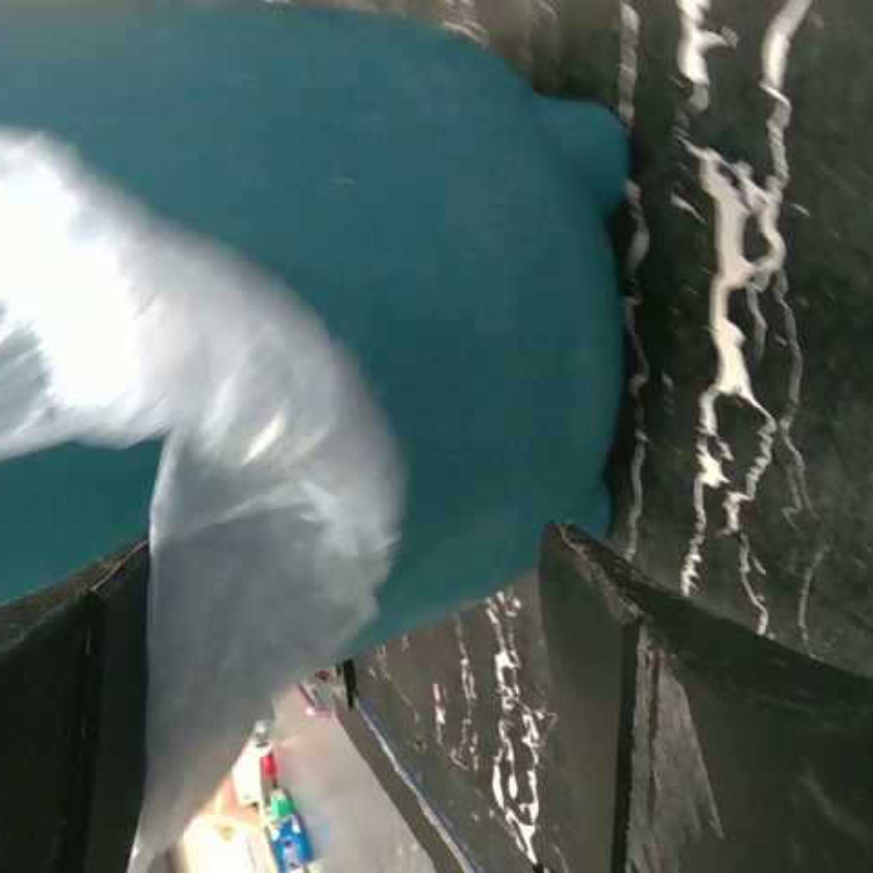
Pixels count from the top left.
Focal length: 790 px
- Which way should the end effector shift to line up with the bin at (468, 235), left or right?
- Right.
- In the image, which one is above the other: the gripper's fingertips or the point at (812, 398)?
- The point at (812, 398).
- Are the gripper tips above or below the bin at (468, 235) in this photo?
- Below.
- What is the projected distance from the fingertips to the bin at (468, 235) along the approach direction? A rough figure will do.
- Approximately 8 centimeters.
